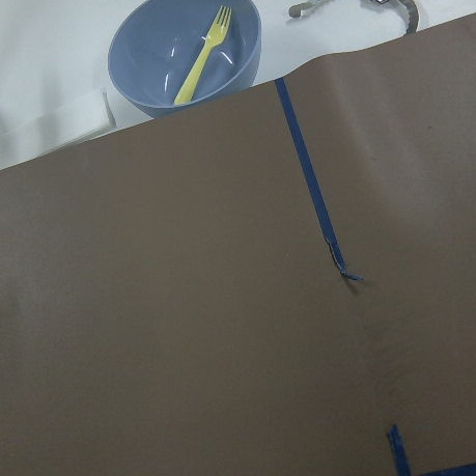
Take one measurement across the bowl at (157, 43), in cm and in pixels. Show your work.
Real size ≈ 19.3 cm
Opposite edges: (108, 71), (259, 21)
Size in the image = √((259 − 108)² + (71 − 21)²) = 159 px
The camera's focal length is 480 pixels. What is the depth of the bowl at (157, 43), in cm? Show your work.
Depth = focal length × real size ÷ size in the image = 480 × 19.3 ÷ 159 = 58.3 cm
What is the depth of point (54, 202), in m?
0.528
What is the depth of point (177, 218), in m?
0.483
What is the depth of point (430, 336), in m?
0.385
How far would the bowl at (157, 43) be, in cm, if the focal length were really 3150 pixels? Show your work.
Depth = focal length × real size ÷ size in the image = 3150 × 19.3 ÷ 159 = 382.4 cm
